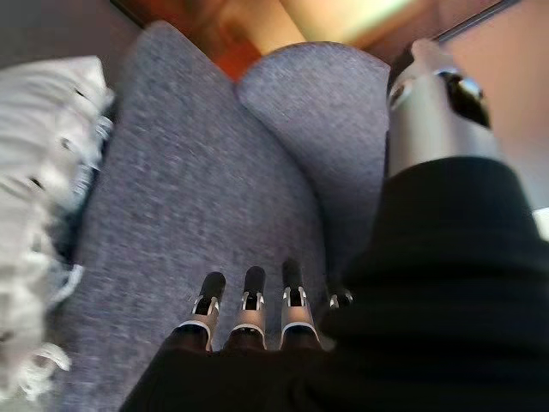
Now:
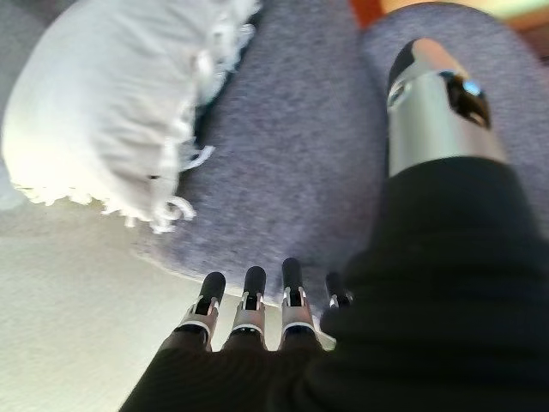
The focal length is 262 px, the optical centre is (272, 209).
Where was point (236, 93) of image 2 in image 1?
[101, 193]
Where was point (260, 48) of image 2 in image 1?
[121, 139]
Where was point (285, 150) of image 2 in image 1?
[178, 232]
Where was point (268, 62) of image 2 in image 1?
[131, 150]
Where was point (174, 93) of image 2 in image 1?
[13, 224]
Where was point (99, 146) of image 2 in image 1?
out of view
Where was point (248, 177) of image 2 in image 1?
[136, 281]
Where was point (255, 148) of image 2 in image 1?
[138, 246]
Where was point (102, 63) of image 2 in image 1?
out of view
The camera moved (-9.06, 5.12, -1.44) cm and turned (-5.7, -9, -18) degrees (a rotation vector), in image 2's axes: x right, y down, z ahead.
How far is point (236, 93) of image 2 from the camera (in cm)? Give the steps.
Same point in image 1: (101, 193)
Lens distortion: small
Corrected for the turn = (101, 193) rotated by (5.7, 9, 18) degrees = (167, 126)
Shift in x = 167 - 236 = -69 px
Pixels from centre = 167 - 272 = -105 px
Depth = (focal length × move right - pixels from centre × move ahead) / shift = (262 × (-9.06) - (-105) × (-1.44)) / (-69) = (-2373.72 - 151.2) / (-69) = -2524.92 / (-69) = 36.6 cm
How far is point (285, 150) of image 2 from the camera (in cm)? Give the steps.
Same point in image 1: (178, 232)
Lens distortion: small
Corrected for the turn = (178, 232) rotated by (5.7, 9, 18) degrees = (223, 183)
Shift in x = 223 - 285 = -62 px
Pixels from centre = 223 - 272 = -49 px
Depth = (focal length × move right - pixels from centre × move ahead) / shift = (262 × (-9.06) - (-49) × (-1.44)) / (-62) = (-2373.72 - 70.56) / (-62) = -2444.28 / (-62) = 39.4 cm
